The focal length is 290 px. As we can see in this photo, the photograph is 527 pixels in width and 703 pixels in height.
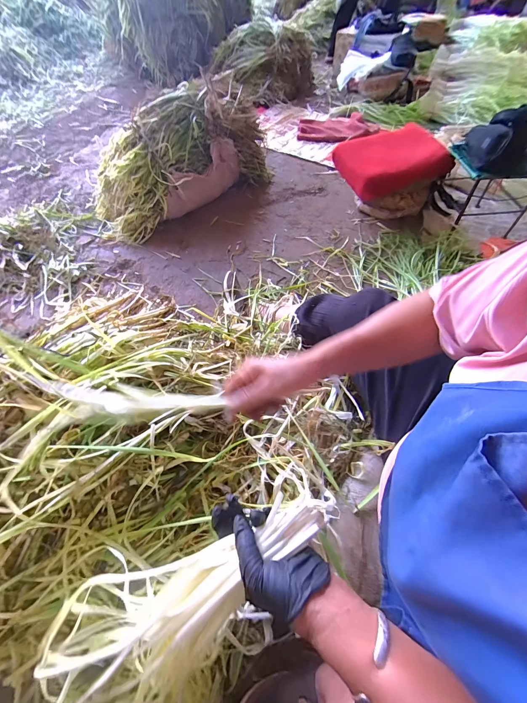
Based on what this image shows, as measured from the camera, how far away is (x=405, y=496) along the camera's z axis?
265 mm

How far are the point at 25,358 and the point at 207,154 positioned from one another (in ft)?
3.482

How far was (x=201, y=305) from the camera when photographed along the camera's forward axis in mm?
987

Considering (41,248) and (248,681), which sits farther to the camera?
(41,248)

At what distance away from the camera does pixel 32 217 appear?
4.089ft

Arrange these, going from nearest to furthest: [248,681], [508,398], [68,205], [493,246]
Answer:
[508,398] → [248,681] → [493,246] → [68,205]

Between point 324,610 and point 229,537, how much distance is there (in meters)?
0.121

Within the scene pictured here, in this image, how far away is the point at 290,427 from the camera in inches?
22.66

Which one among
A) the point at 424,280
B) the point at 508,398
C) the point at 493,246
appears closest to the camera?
the point at 508,398

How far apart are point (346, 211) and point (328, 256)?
337 millimetres

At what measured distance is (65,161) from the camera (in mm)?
1684

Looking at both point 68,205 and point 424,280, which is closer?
point 424,280

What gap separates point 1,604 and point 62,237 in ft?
4.096

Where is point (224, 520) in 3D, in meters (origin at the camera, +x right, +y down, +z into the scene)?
(-0.047, 0.208, 0.351)

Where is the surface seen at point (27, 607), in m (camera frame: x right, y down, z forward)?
(-0.388, 0.422, 0.472)

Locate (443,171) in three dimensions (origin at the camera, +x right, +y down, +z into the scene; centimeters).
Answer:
(70.9, -70.8, 112.5)

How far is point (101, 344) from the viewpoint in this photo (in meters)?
0.586

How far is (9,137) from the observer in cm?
184.8

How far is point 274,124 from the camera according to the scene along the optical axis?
1.779 m

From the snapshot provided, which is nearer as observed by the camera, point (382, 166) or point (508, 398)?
point (508, 398)

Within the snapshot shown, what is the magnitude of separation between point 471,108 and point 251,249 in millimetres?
1676

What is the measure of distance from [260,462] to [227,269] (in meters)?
0.768

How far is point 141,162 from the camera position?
1.111 meters
